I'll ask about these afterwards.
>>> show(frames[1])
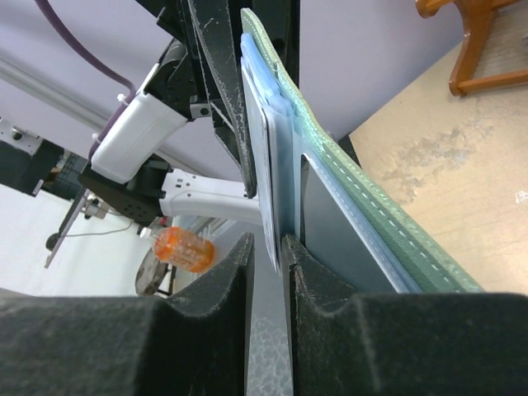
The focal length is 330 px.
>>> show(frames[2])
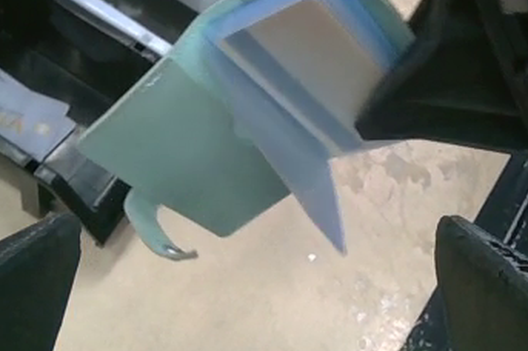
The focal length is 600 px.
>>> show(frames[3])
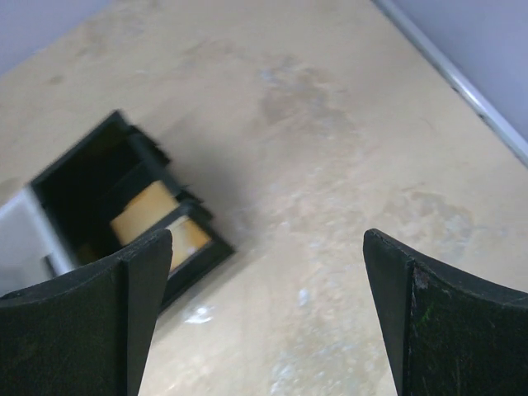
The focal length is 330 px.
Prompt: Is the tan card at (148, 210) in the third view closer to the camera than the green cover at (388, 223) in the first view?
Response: No

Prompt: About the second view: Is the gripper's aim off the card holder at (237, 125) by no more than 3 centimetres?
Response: No

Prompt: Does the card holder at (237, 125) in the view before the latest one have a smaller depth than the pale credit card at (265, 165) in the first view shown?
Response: No

